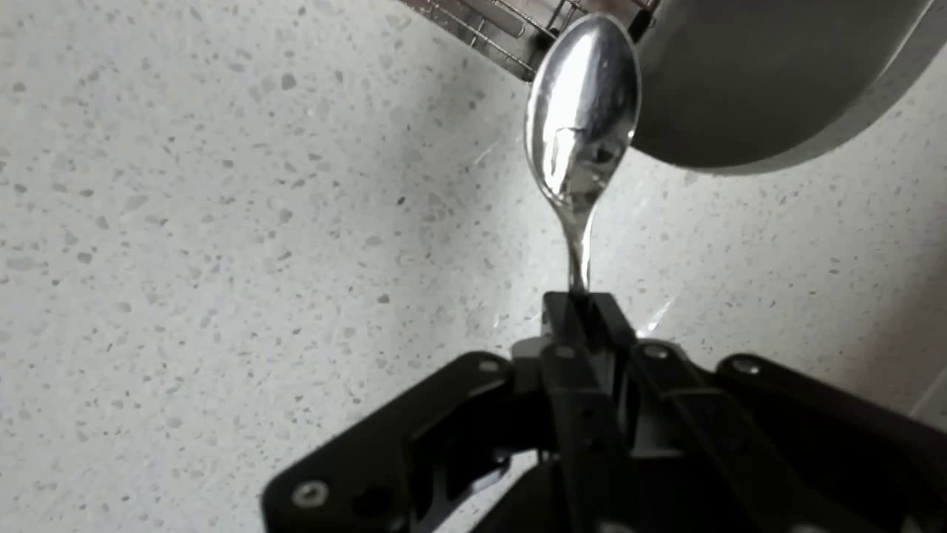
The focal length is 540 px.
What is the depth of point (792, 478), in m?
0.078
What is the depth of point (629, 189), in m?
0.198
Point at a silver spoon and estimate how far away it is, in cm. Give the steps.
Location: (584, 95)
Edges: (524, 135), (618, 162)
Size in the image = √((618 − 524)² + (162 − 135)²) = 98 px
True size ≈ 2.9 cm
Depth = focal length × true size / size in the image = 540 × 2.9 / 98 = 16.0 cm
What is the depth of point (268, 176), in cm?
16.6
